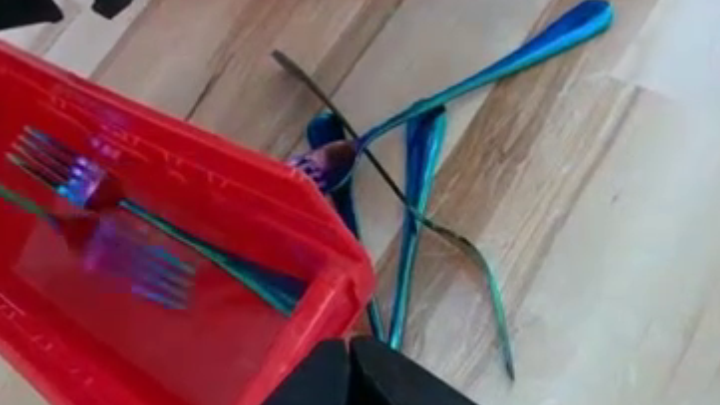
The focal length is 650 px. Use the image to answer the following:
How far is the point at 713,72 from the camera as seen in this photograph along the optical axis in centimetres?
30.1

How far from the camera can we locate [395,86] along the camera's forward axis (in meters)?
0.333

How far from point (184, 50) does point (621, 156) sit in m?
0.240

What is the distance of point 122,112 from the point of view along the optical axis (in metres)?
0.231

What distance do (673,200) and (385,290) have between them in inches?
4.87

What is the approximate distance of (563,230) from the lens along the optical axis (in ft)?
0.929

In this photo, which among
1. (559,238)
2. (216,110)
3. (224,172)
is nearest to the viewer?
(224,172)

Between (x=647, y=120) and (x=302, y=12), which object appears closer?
(x=647, y=120)

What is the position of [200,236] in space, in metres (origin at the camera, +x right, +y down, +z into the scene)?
(-0.078, 0.017, 0.308)

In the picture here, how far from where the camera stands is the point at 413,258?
0.291 meters

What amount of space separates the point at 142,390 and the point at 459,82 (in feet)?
0.679

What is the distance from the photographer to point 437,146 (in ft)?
1.019

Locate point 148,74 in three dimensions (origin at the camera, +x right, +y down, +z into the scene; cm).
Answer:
(-12.4, -7.4, 37.4)

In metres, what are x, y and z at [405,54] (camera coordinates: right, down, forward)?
(0.022, -0.074, 0.340)

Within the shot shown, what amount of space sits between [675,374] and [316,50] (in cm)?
22.9

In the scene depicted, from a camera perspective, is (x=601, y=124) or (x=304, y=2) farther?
(x=304, y=2)

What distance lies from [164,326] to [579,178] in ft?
0.657

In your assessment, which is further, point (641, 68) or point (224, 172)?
point (641, 68)

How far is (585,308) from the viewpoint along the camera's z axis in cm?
26.7

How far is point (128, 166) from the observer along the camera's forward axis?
0.290 metres

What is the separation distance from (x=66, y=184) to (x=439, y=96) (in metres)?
0.197

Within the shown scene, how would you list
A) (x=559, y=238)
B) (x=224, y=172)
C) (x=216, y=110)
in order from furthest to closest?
(x=216, y=110) → (x=559, y=238) → (x=224, y=172)

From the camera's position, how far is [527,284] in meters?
0.276
